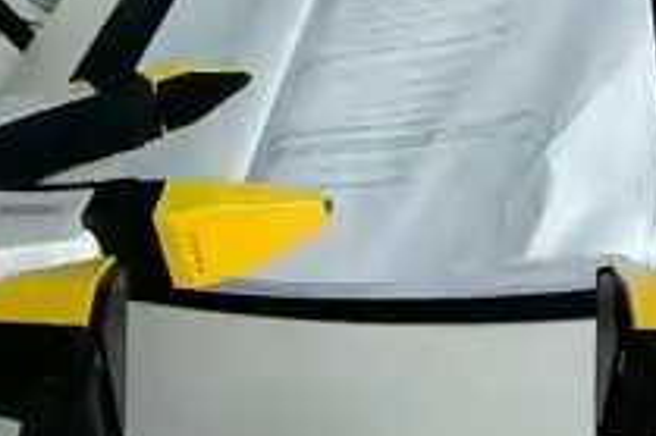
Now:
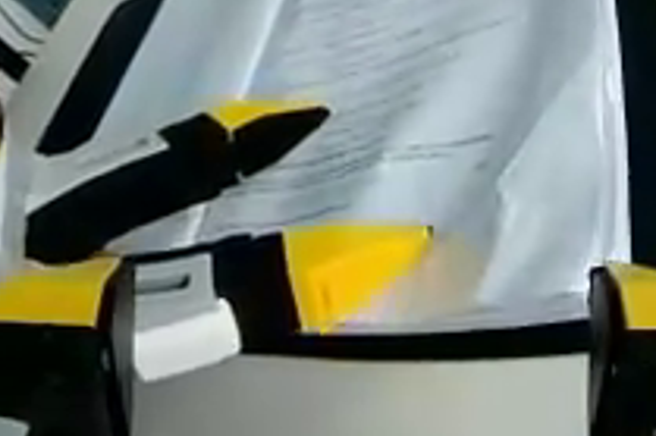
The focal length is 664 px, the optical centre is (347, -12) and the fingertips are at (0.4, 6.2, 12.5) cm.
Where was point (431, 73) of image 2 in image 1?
[469, 60]
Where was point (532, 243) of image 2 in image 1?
[581, 211]
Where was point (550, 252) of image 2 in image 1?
[601, 220]
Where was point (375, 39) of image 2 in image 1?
[413, 23]
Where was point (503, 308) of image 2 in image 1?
[551, 268]
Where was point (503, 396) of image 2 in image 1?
[543, 354]
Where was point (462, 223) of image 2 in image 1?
[506, 193]
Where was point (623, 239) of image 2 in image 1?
out of view
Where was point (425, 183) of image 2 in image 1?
[464, 158]
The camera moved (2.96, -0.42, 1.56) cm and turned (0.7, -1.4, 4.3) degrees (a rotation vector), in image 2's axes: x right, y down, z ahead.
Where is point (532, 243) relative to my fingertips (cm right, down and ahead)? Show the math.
In image 1: (581, 211)
Lens distortion: too large to triangulate
Estimated depth ~ 16.9 cm
Right of the camera ~ 5.1 cm
Down from the camera ~ 7.0 cm
From the fingertips = (right, down, depth) - fingertips = (5.1, 7.0, 16.9) - (0.4, 6.2, 12.5) = (4.7, 0.8, 4.4) cm
If I closed now, would that point be between the fingertips? no
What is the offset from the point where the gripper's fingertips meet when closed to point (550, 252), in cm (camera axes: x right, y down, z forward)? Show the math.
In image 1: (601, 220)
Lens distortion: too large to triangulate
Estimated depth ~ 16.4 cm
Right of the camera ~ 5.5 cm
Down from the camera ~ 7.2 cm
From the fingertips = (right, down, depth) - fingertips = (5.5, 7.2, 16.4) - (0.4, 6.2, 12.5) = (5.1, 1.0, 3.9) cm
If I closed now, would that point be between the fingertips? no
